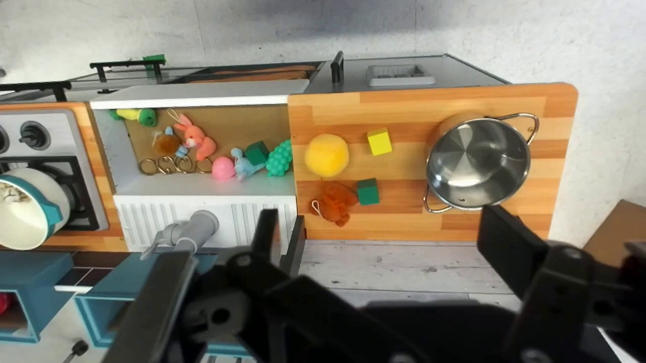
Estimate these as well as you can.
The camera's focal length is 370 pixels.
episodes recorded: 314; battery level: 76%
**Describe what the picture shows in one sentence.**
A black robot gripper hovers over a toy kitchen setup with a wooden counter holding a metal pot, a yellow ball, blocks and a plush toy, next to a shelf of small toys and a stove.

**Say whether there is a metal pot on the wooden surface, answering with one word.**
Yes

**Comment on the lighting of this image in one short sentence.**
The scene is brightly lit, while the gripper in the foreground looks very dark.

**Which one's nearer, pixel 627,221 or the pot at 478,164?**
The pot at 478,164.

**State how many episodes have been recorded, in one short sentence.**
314 episodes have been recorded.

